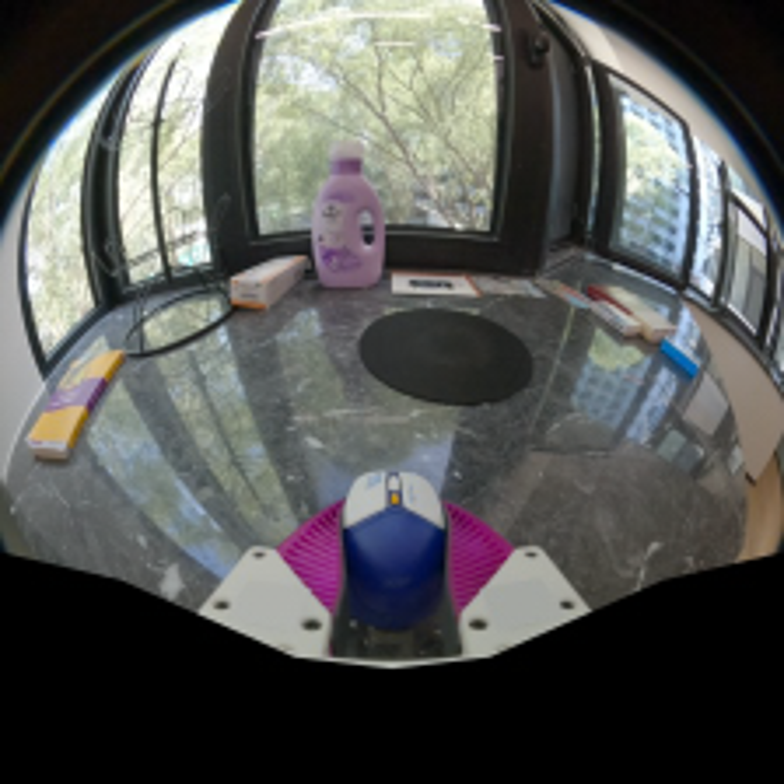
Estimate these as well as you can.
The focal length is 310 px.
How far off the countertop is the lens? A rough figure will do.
The camera is at 0.19 m.
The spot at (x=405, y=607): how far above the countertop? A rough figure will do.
It's 0.05 m up.
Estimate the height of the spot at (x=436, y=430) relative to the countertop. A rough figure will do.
Its height is 0.00 m.
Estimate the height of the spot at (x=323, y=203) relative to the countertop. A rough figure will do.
It's 0.16 m up.
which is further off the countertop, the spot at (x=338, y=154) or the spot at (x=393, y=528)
The spot at (x=338, y=154) is higher.
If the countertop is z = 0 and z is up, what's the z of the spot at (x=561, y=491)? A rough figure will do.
Its height is 0.00 m.
